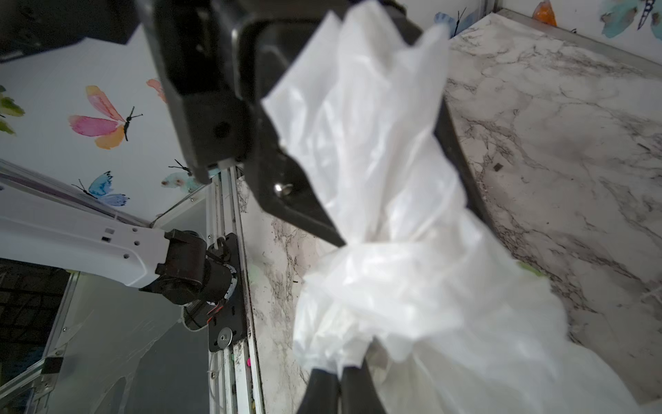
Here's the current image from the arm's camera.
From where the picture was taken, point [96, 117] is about 45 centimetres away.
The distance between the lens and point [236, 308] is 41 centimetres.
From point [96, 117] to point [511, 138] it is 75 centimetres.
